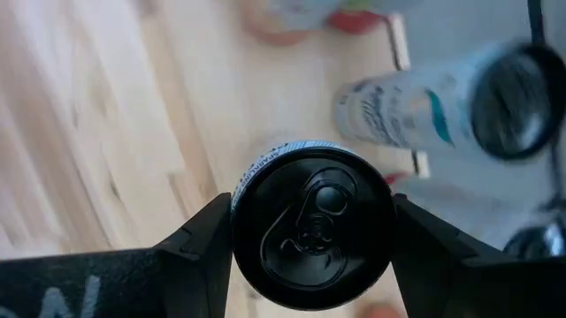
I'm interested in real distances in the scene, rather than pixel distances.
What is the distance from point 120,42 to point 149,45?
2.5 cm

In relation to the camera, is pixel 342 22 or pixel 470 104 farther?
pixel 342 22

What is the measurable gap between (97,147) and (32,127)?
0.057 m

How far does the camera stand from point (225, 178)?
25.8cm

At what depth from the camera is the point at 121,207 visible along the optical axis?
28.4 cm

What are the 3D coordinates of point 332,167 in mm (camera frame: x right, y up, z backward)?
(14, -2, -90)

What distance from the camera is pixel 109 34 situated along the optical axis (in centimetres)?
26.3

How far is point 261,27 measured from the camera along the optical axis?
0.810 ft

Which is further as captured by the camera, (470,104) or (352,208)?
(470,104)

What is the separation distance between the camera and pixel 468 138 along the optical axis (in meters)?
0.126

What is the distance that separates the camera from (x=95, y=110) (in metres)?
0.269

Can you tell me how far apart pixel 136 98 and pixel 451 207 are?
0.926 feet

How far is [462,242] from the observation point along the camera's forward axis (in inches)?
2.75

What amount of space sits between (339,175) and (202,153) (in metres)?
0.229

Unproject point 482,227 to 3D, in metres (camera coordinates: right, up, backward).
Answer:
(0.102, -0.034, -0.149)

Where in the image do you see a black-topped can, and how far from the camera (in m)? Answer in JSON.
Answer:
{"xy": [313, 231], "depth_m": 0.091}

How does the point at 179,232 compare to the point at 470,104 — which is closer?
the point at 179,232

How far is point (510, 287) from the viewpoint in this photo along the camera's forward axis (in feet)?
0.174
